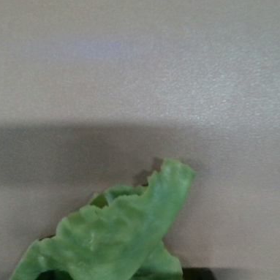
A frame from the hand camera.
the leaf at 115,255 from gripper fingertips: 39 mm
